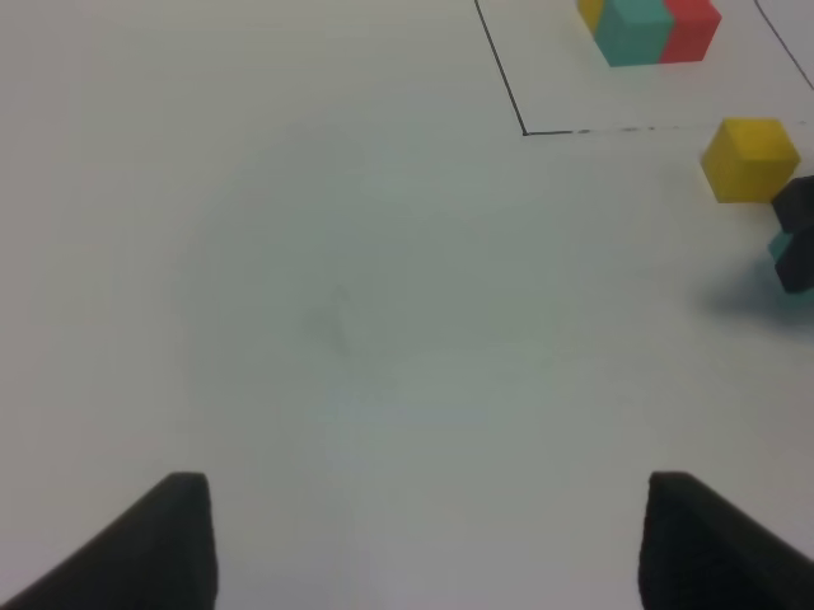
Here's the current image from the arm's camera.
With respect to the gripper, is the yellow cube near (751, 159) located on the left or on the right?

Right

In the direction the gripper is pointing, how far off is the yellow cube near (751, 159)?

371 millimetres

